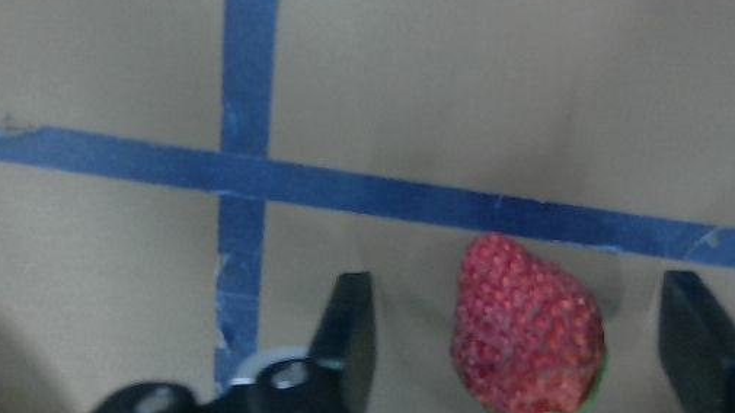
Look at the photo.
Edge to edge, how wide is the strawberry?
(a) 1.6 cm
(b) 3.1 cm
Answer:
b
